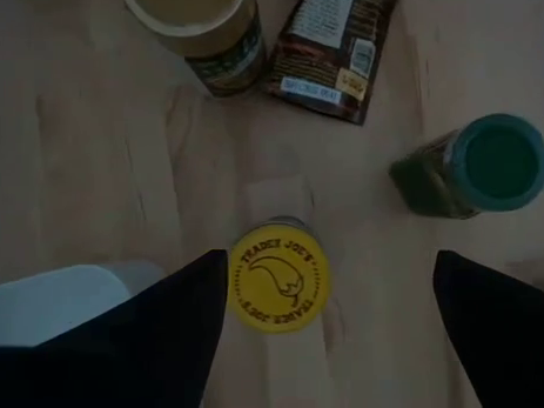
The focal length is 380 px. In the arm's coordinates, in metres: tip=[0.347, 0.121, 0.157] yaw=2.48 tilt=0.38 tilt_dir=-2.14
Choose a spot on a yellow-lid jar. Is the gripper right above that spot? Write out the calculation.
Yellow-lid jar: at (277, 278)
Spot straight below the gripper: (323, 229)
Error right in the image: about -0.023 m
Error up in the image: about -0.015 m
Image right, in the arm's axes = (cos(yaw), sin(yaw)) = (cos(2.48), sin(2.48)) = (-0.789, 0.614)
Image up, in the arm's axes = (-sin(yaw), cos(yaw)) = (-0.614, -0.789)
Move = error right * image right + error up * image up = -0.023 * (-0.789, 0.614) + (-0.015) * (-0.614, -0.789) = (0.027, -0.002) m
Target = tip + move = (0.347, 0.121) + (0.027, -0.002) = (0.374, 0.119) m
Distance to move = sqrt(0.027^2 + (-0.002)^2) = 0.027 m
Lined up (within 0.02 m)? 0.027 >= 0.02, so no
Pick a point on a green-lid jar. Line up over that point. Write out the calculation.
Green-lid jar: at (487, 165)
Spot straight below the gripper: (323, 229)
Error right in the image: about 0.071 m
Error up in the image: about 0.035 m
Image right, in the arm's axes = (cos(yaw), sin(yaw)) = (cos(2.48), sin(2.48)) = (-0.789, 0.614)
Image up, in the arm's axes = (-sin(yaw), cos(yaw)) = (-0.614, -0.789)
Move = error right * image right + error up * image up = 0.071 * (-0.789, 0.614) + 0.035 * (-0.614, -0.789) = (-0.078, 0.016) m
Target = tip + move = (0.347, 0.121) + (-0.078, 0.016) = (0.269, 0.137) m
Distance to move = sqrt((-0.078)^2 + 0.016^2) = 0.080 m
Lined up already (within 0.02 m)? 0.080 >= 0.02, so no
